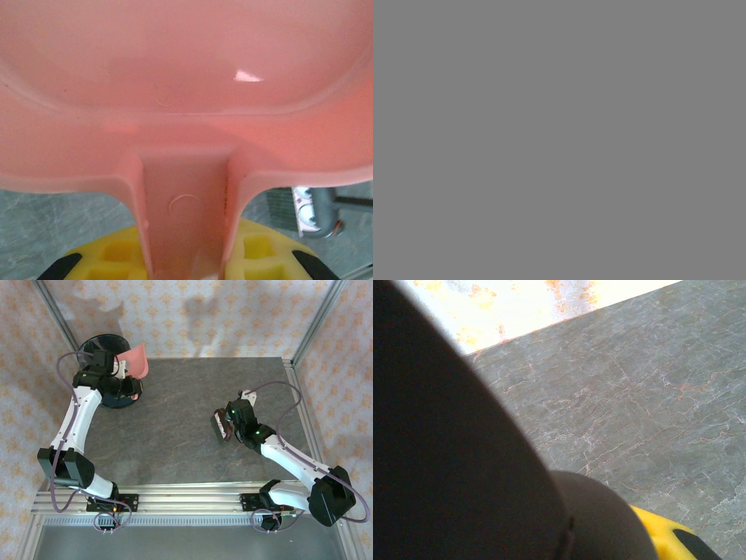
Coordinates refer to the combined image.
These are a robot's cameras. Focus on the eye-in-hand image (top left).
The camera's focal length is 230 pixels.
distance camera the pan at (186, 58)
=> Approx. 7.2 cm
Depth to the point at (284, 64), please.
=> Approx. 7.3 cm
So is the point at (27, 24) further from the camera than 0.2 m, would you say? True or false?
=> False
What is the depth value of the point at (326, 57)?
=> Approx. 7.2 cm
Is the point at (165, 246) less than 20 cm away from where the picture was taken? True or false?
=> True
